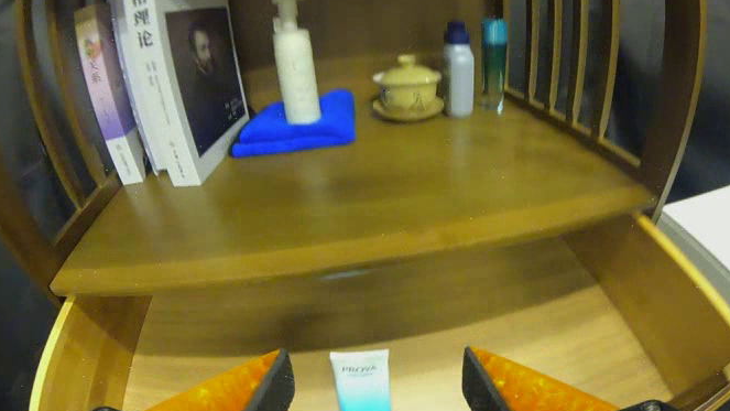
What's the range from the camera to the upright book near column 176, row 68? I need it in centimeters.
around 27.8 centimeters
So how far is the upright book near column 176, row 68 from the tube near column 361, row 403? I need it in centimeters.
around 36.1 centimeters
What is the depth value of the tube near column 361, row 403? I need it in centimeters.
around 23.2 centimeters
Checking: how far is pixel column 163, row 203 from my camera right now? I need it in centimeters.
around 31.2 centimeters
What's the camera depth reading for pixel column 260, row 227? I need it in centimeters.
around 26.8 centimeters
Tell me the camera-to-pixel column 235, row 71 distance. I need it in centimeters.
around 40.8 centimeters
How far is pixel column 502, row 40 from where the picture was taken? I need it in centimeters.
around 38.8 centimeters
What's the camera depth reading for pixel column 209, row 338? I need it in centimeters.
around 30.1 centimeters
